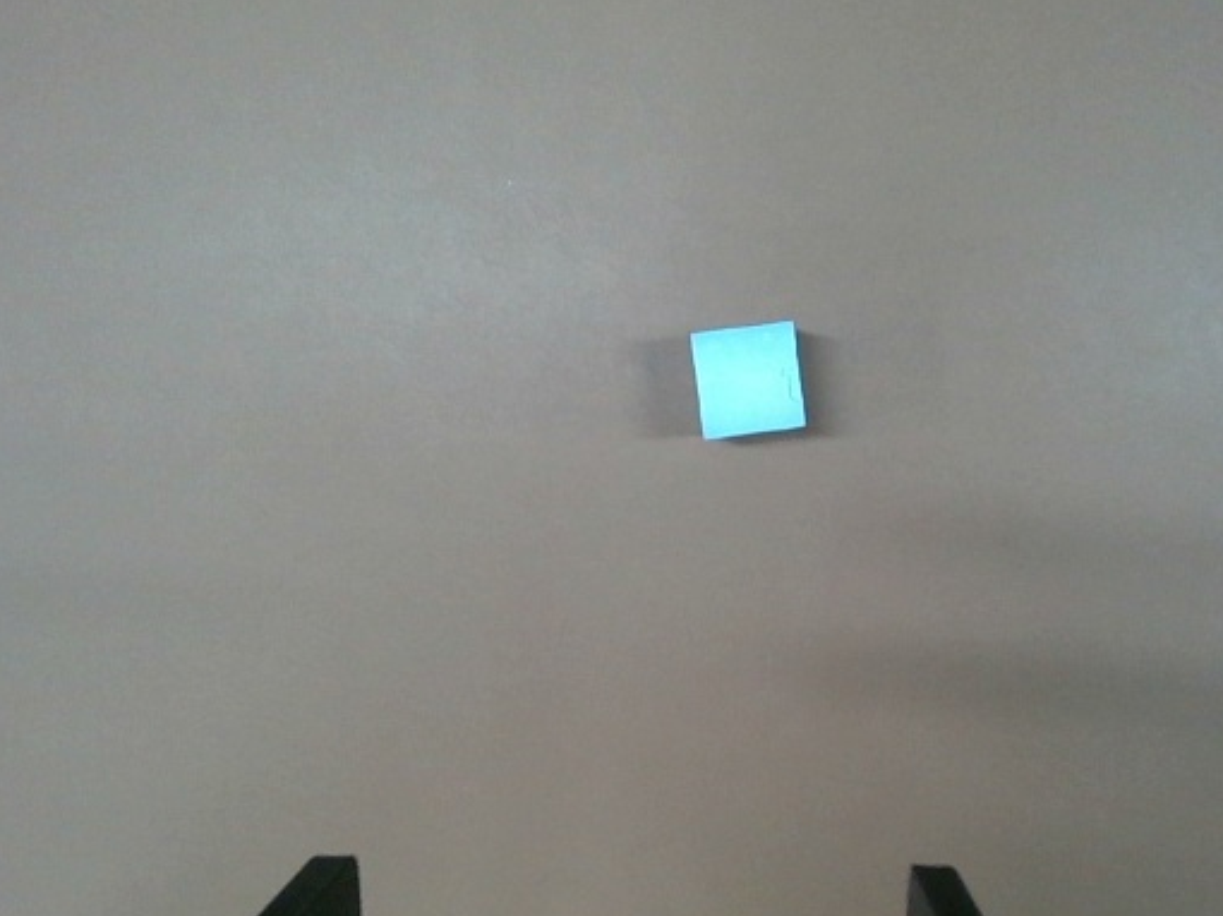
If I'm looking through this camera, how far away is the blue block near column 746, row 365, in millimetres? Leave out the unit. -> 525
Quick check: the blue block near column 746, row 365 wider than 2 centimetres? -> Yes.
